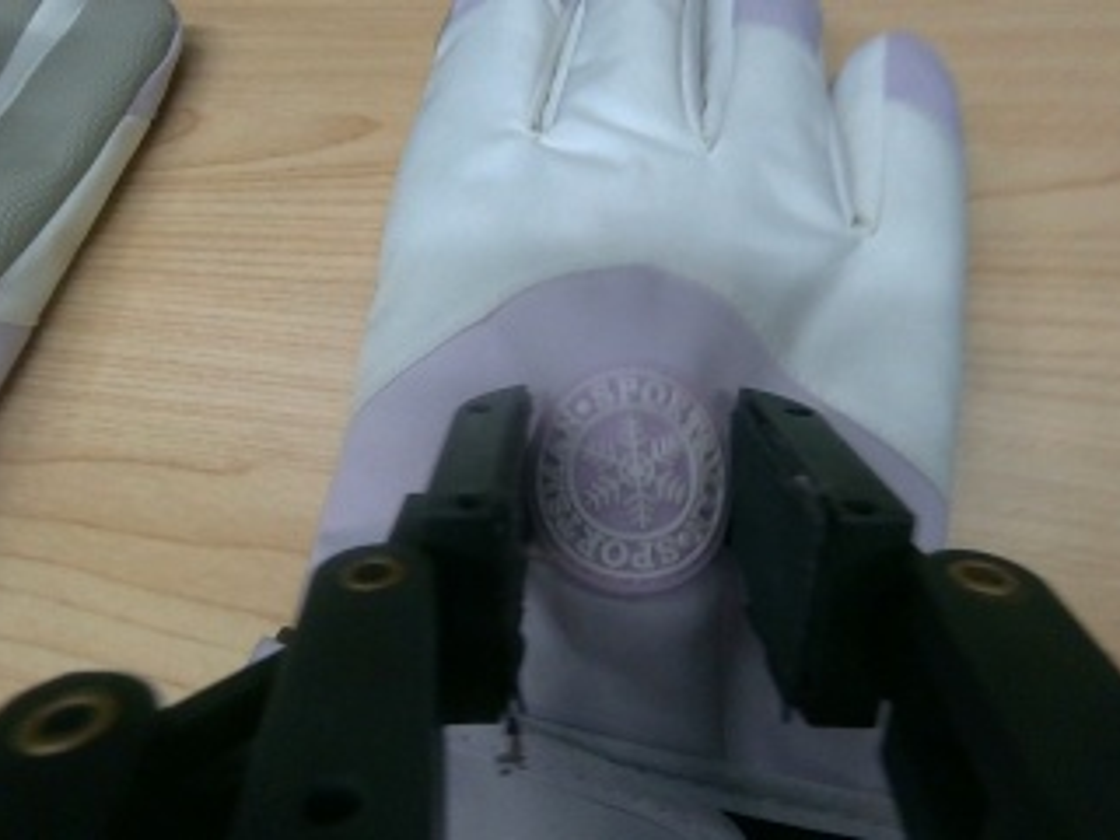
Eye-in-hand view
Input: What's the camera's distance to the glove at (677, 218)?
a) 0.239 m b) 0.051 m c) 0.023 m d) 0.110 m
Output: d
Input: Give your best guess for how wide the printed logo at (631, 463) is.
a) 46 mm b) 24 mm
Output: b
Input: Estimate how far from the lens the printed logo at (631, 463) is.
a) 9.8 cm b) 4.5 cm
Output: a
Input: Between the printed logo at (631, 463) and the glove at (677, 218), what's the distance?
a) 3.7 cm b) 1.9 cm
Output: a
